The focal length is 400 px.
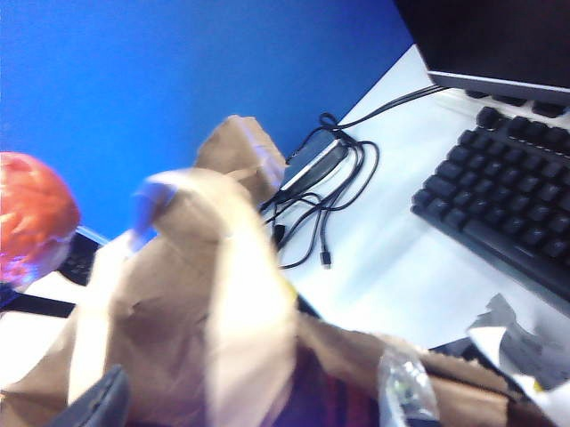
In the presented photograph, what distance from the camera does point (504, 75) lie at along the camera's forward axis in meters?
0.299

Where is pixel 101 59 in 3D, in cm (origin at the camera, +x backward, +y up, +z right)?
(-45.1, 17.0, -20.8)

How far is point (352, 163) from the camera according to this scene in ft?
1.872

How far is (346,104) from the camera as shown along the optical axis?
631mm

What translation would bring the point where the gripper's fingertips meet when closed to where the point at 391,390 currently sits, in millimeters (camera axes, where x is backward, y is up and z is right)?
(12, 0, 30)

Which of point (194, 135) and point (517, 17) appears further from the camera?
point (194, 135)

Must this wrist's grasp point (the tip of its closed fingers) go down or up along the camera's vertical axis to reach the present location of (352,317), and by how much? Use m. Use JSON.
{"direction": "down", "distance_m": 0.078}

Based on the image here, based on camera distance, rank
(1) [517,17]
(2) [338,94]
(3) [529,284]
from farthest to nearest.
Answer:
(2) [338,94] → (3) [529,284] → (1) [517,17]

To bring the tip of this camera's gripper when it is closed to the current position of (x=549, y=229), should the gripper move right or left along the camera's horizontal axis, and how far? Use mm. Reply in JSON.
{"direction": "right", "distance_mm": 221}

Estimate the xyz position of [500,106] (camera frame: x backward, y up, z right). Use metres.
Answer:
(-0.431, 0.112, 0.223)

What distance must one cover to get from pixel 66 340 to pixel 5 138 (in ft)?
1.240

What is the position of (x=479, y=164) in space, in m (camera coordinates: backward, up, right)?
(-0.402, 0.048, 0.187)

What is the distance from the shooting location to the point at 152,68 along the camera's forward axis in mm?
479

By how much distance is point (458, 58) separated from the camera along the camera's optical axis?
0.319m

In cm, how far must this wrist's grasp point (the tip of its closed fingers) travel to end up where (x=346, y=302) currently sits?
37.6

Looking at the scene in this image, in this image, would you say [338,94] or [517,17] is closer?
[517,17]

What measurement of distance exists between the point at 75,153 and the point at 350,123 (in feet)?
1.227

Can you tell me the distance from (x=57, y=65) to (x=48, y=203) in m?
0.292

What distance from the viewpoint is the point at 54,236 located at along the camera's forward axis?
220mm

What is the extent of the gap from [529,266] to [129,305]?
1.010 feet

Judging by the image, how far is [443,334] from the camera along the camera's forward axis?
37.7 centimetres

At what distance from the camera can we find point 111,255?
0.570 ft

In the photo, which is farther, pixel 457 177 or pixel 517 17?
pixel 457 177

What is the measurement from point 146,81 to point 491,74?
1.215 feet

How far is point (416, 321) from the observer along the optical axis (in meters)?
0.399

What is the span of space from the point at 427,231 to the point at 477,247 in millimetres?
66

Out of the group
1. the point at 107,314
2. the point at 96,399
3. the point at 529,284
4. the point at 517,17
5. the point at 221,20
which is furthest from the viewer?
the point at 221,20
